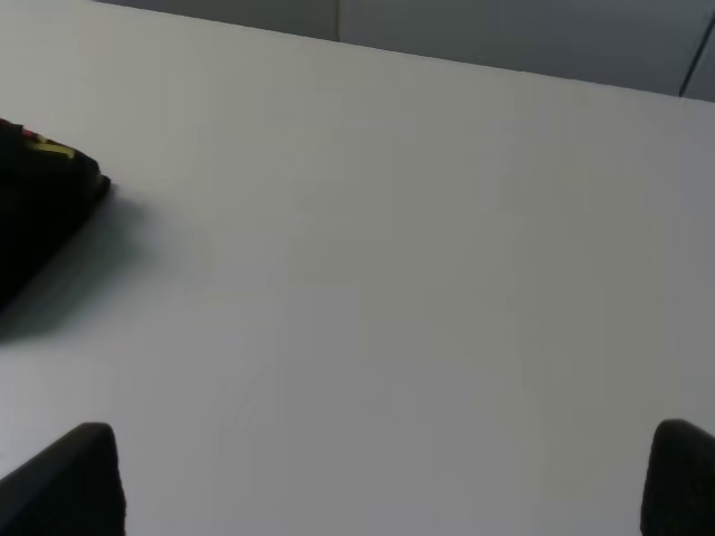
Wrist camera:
> Please tell me the depth of the shirt at (39, 213) as seen from the camera. In metres, please.
0.453
> Out of the surface at (453, 256) and the surface at (237, 404), which is closer in?
surface at (237, 404)
> Now find how far the surface at (453, 256) is from the shirt at (39, 213). In metres, please.
0.285
> How much is the distance from the surface at (203, 107) to the surface at (199, 417) (metres)?
0.304
> How far apart are the surface at (237, 404) and the surface at (225, 97) in real space, point to point (metres)?
0.312
> What depth would a depth sensor at the camera report for the surface at (622, 369) (metres)?
0.426
> What's the depth of the surface at (144, 179) in this frame (metres)?
0.537
> What's the camera's distance to the surface at (225, 97) (metres)?
0.606
